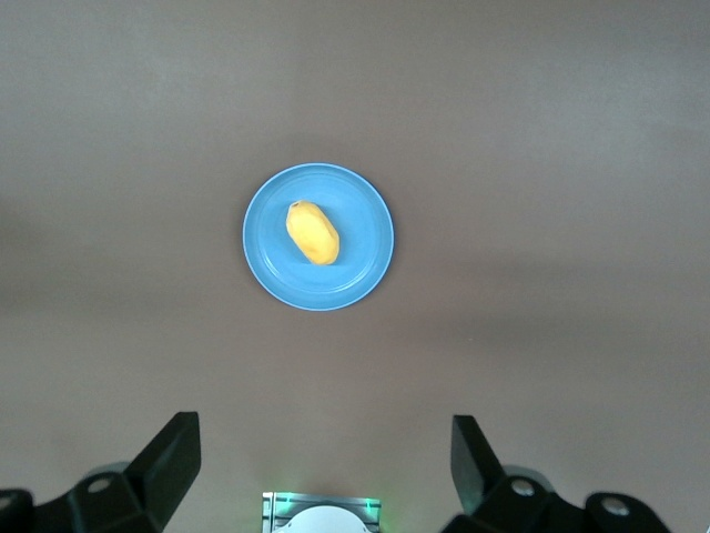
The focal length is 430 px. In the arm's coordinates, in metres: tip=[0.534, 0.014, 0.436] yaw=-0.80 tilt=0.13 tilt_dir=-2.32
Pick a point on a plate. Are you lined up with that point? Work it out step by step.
Plate: at (362, 212)
Where the gripper would land: (344, 235)
Gap right in the image ≈ 0.024 m
Gap up in the image ≈ 0.030 m
Image right, in the arm's axes = (cos(yaw), sin(yaw)) = (cos(-0.80), sin(-0.80)) = (0.697, -0.717)
Image up, in the arm's axes = (-sin(yaw), cos(yaw)) = (0.717, 0.697)
Move = gap right * image right + gap up * image up = 0.024 * (0.697, -0.717) + 0.030 * (0.717, 0.697) = (0.038, 0.004) m
Target = tip + move = (0.534, 0.014) + (0.038, 0.004) = (0.572, 0.018) m
Distance to move = sqrt(0.038^2 + 0.004^2) = 0.038 m
Lined up (within 0.02 m)? 0.038 >= 0.02, so no
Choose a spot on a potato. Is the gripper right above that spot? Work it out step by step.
Potato: at (313, 233)
Where the gripper would land: (344, 235)
Gap right in the image ≈ -0.038 m
Gap up in the image ≈ 0.010 m
Image right, in the arm's axes = (cos(yaw), sin(yaw)) = (cos(-0.80), sin(-0.80)) = (0.697, -0.717)
Image up, in the arm's axes = (-sin(yaw), cos(yaw)) = (0.717, 0.697)
Move = gap right * image right + gap up * image up = -0.038 * (0.697, -0.717) + 0.010 * (0.717, 0.697) = (-0.019, 0.034) m
Target = tip + move = (0.534, 0.014) + (-0.019, 0.034) = (0.515, 0.048) m
Distance to move = sqrt((-0.019)^2 + 0.034^2) = 0.039 m
Lined up (within 0.02 m)? 0.039 >= 0.02, so no
